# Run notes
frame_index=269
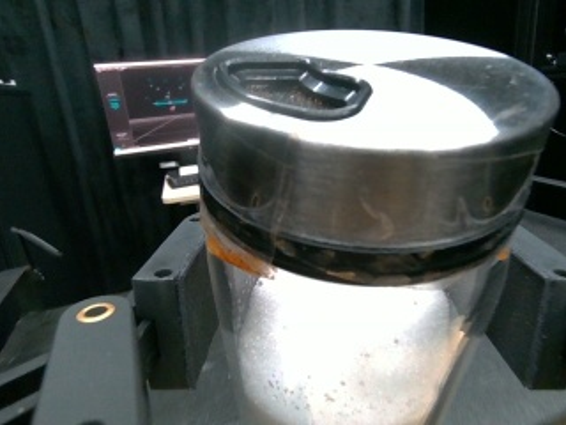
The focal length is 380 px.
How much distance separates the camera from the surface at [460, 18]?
Relative to the camera, the surface at [460, 18] sits at a depth of 134 centimeters.

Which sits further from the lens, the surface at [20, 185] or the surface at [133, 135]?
Between the surface at [20, 185] and the surface at [133, 135], the one that lies farther from the camera is the surface at [133, 135].

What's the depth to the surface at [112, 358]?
The surface at [112, 358] appears at a camera distance of 6 centimeters.

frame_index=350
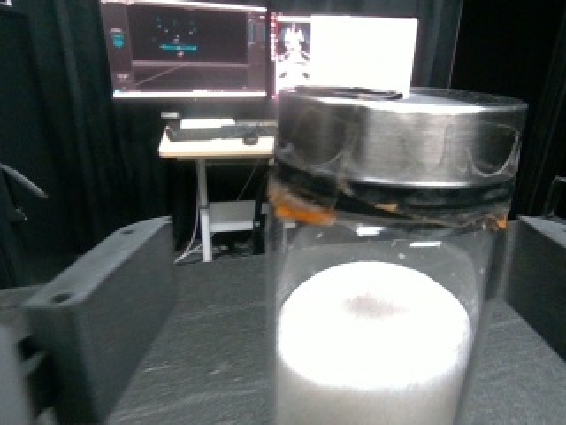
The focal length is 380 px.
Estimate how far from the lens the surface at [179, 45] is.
By my estimate, the surface at [179, 45] is 160 centimeters from the camera.

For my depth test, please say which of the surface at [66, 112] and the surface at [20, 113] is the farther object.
Measured from the camera, the farther of the surface at [66, 112] and the surface at [20, 113] is the surface at [66, 112].

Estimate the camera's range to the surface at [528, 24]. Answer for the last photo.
The surface at [528, 24] has a depth from the camera of 112 centimeters.

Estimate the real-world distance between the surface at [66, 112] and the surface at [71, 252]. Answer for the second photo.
A straight line from the surface at [66, 112] to the surface at [71, 252] would be 67 centimeters long.

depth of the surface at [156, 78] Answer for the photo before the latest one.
The picture puts the surface at [156, 78] at a depth of 169 centimeters.

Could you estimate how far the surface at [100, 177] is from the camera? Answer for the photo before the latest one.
The z-distance from the camera to the surface at [100, 177] is 193 centimeters.

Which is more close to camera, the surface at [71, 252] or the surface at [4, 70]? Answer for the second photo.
Measured from the camera, the closer of the surface at [71, 252] and the surface at [4, 70] is the surface at [4, 70].

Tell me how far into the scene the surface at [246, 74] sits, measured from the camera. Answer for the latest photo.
From the lens, the surface at [246, 74] is about 172 centimeters away.

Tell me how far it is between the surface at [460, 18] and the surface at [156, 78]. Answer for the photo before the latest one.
The straight-line distance between the surface at [460, 18] and the surface at [156, 78] is 125 centimeters.

